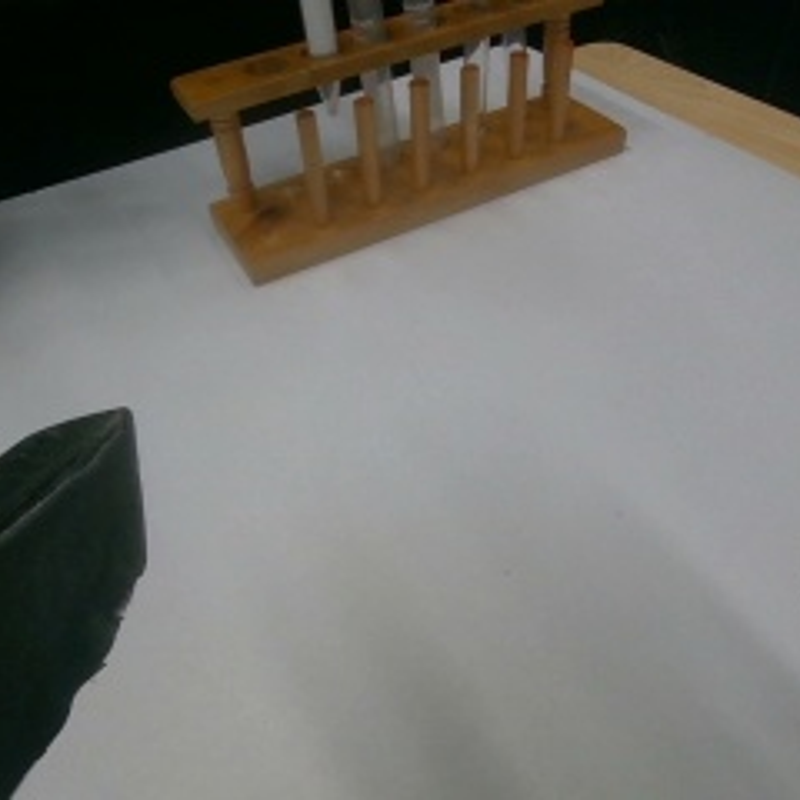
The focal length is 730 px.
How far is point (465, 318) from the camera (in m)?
0.341
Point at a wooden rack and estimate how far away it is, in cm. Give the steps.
Location: (295, 221)
Opposite edges: (228, 177), (572, 68)
Size in the image = √((572 - 228)² + (177 - 68)²) = 361 px
True size ≈ 20.7 cm
Depth = focal length × true size / size in the image = 730 × 20.7 / 361 = 41.9 cm
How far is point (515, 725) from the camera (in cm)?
21.1
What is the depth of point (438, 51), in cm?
37.3
